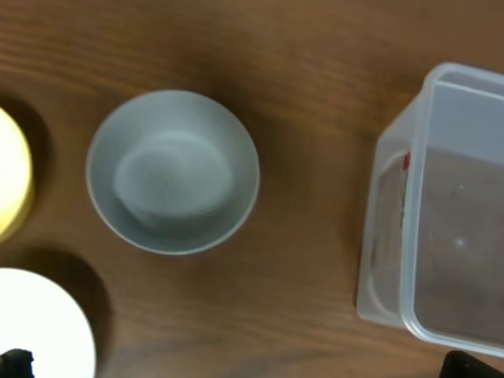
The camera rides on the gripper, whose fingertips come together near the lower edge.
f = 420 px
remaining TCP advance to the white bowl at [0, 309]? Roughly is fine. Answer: 17 centimeters
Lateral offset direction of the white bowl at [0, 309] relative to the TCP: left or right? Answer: Left
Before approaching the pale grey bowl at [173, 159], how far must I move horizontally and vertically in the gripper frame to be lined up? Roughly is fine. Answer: 5 centimeters to the left / 3 centimeters down
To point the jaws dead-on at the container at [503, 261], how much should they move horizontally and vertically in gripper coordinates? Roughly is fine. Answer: 24 centimeters to the right / 12 centimeters down
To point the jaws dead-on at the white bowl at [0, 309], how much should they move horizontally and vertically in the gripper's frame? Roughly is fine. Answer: 16 centimeters to the left / 11 centimeters down
